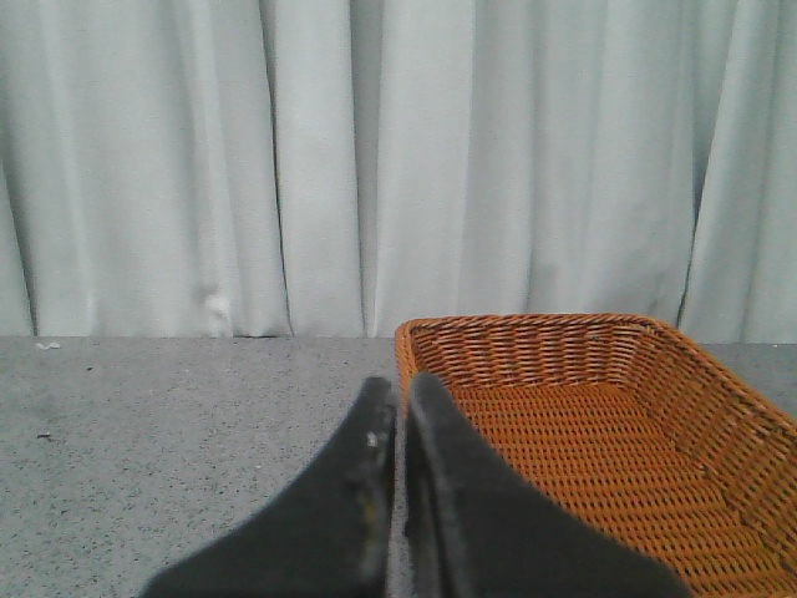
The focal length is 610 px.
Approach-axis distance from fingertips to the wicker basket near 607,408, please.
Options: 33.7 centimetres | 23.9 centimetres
33.7 centimetres

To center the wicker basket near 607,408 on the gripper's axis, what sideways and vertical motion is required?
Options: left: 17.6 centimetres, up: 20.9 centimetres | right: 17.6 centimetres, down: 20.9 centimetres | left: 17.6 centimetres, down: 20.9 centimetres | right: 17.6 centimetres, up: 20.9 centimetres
right: 17.6 centimetres, down: 20.9 centimetres

